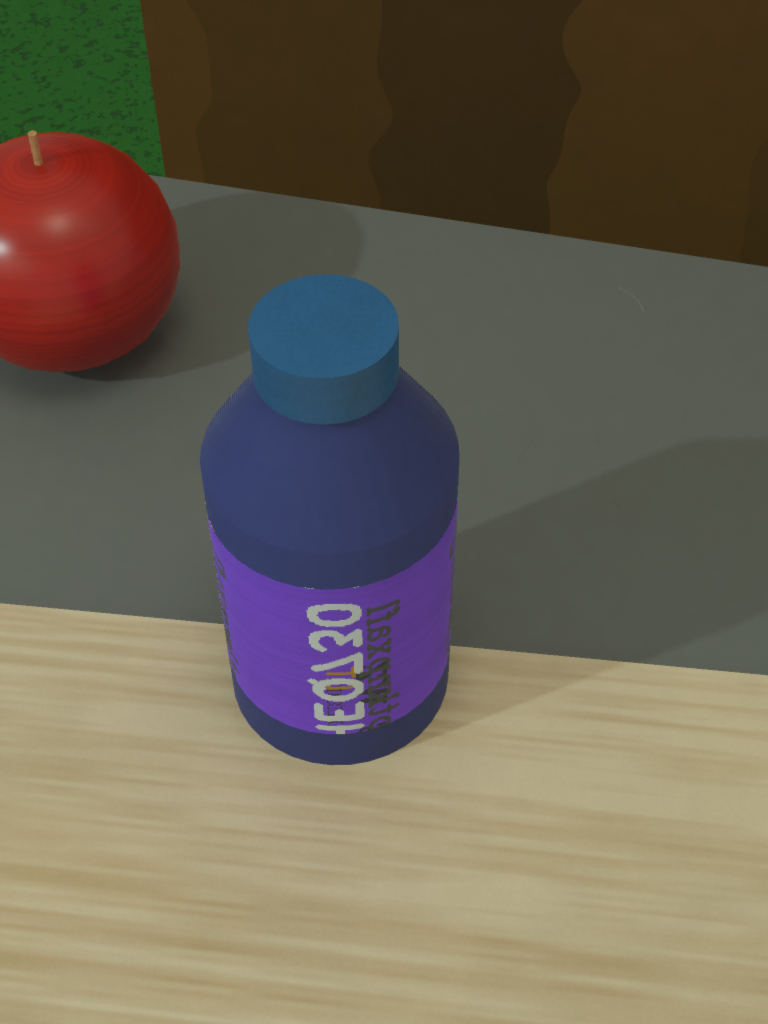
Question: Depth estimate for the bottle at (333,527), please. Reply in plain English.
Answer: Roughly 30.6 cm.

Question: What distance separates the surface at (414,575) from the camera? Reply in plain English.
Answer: It's about 32.5 cm away.

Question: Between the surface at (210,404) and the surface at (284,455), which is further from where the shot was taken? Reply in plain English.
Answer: The surface at (210,404) is farther.

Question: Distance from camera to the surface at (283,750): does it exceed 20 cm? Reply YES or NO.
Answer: YES

